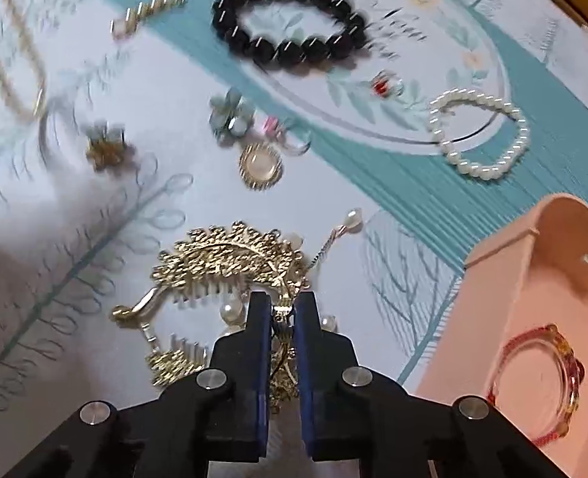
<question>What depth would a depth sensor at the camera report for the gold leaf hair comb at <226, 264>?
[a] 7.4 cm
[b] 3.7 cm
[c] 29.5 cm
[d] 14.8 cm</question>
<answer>d</answer>
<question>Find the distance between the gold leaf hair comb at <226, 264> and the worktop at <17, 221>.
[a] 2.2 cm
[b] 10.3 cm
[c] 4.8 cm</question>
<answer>b</answer>
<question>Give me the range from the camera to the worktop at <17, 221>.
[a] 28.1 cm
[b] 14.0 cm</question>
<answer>b</answer>
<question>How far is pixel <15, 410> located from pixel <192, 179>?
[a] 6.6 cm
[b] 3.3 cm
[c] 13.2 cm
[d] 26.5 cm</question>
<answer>c</answer>
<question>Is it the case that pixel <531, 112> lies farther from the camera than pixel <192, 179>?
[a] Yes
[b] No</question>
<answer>a</answer>
